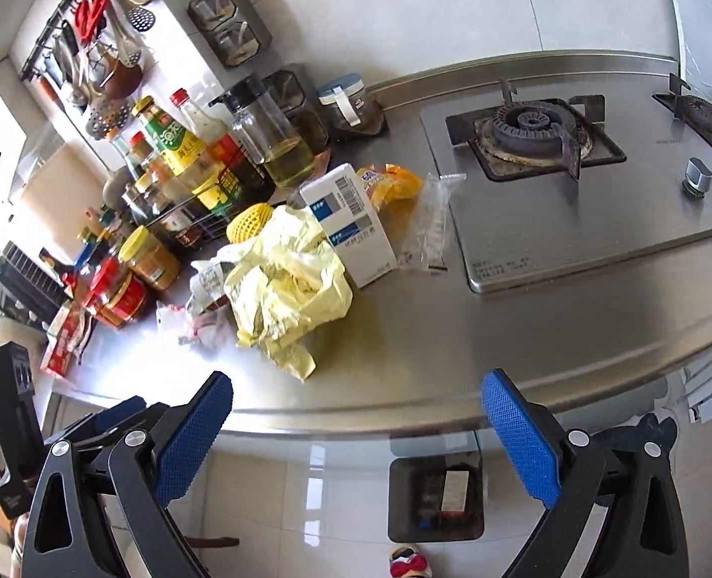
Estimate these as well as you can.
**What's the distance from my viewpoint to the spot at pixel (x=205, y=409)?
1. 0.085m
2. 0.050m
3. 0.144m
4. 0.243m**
1

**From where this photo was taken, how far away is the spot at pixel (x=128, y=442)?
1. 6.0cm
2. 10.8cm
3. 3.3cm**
1

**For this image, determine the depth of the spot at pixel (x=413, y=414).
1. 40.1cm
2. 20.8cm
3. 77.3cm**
2

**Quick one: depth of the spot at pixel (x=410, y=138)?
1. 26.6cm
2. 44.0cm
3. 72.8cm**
2

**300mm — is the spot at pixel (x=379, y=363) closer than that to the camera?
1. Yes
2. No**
1

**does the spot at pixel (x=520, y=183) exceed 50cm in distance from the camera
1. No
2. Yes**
1

